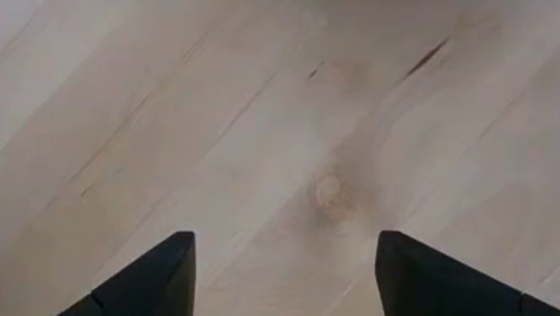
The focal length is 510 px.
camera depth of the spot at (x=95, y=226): 9.9 inches
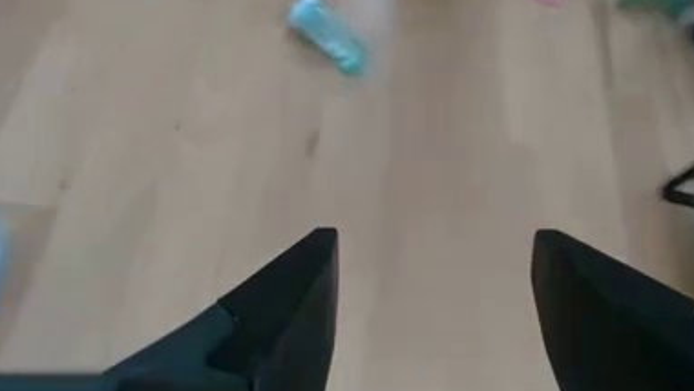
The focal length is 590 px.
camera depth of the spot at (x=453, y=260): 15.3 inches
